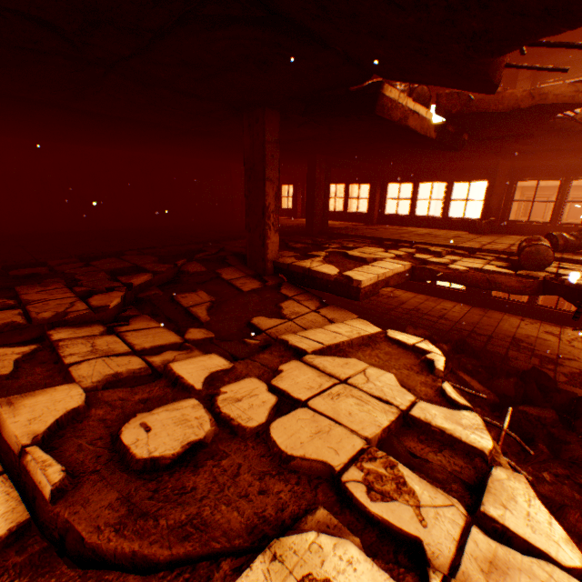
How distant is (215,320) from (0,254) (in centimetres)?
523

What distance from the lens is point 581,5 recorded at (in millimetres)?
1304

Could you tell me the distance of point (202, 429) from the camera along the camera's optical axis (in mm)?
1755

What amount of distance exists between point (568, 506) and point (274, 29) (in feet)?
21.2

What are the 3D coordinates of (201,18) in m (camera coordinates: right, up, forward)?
(-0.82, 2.49, 2.66)

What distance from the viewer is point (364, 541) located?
1.27m

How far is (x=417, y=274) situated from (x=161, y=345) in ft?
16.8

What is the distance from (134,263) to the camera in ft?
18.1

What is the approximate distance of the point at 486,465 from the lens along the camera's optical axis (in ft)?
6.06

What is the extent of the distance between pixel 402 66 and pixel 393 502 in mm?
3856

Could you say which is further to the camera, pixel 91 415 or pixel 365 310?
pixel 365 310

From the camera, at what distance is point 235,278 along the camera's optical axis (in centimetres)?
560

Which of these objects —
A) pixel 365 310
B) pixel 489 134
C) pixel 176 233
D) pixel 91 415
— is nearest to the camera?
pixel 91 415

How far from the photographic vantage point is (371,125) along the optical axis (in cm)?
495

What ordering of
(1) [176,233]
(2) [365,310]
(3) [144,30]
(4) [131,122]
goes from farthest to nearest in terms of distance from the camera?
(2) [365,310]
(1) [176,233]
(4) [131,122]
(3) [144,30]

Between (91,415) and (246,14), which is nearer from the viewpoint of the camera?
(91,415)

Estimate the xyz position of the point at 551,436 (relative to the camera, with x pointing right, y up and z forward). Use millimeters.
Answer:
(4305, -2412, 4809)

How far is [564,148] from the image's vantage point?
316 inches

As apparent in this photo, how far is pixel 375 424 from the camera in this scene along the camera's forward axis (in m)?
1.98

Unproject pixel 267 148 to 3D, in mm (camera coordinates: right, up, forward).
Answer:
(-417, 2560, 5234)

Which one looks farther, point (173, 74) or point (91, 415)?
point (173, 74)

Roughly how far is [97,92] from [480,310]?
44.1 ft

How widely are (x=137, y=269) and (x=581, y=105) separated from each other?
7767 millimetres
